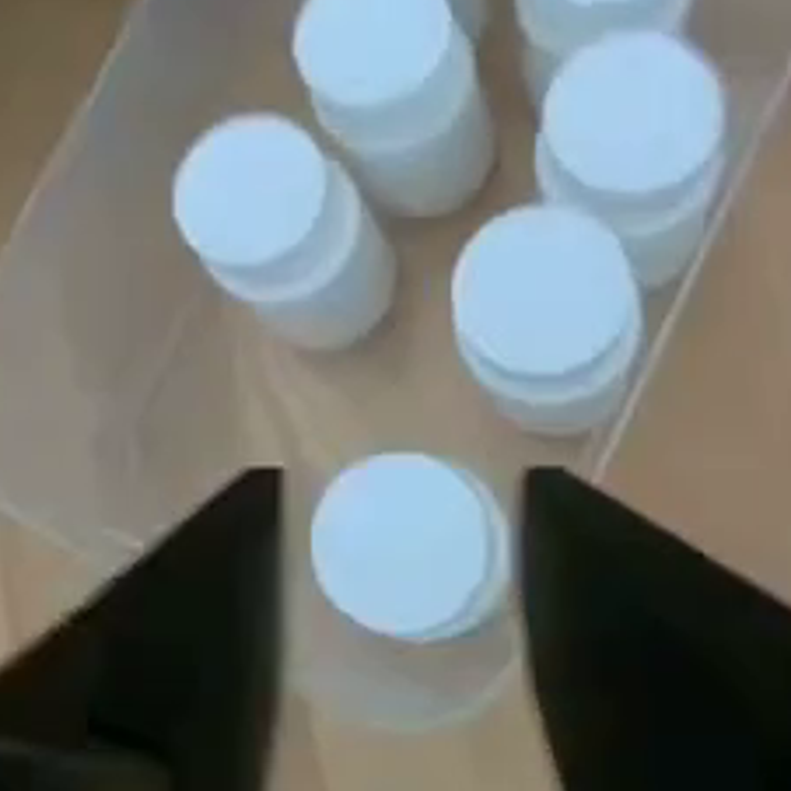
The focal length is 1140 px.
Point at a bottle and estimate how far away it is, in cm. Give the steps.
Position in the image: (383, 54)
Edges: (319, 121), (471, 60)
Apparent span = √((471 − 319)² + (121 − 60)²) = 164 px
Actual span ≈ 3.8 cm
Distance from the camera = focal length × actual span / apparent span = 1140 × 3.8 / 164 = 26.4 cm
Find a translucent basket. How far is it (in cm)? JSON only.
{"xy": [120, 390], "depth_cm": 32.6}
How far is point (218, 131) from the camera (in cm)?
25.7
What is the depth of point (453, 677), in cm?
28.1
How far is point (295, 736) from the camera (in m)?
0.29
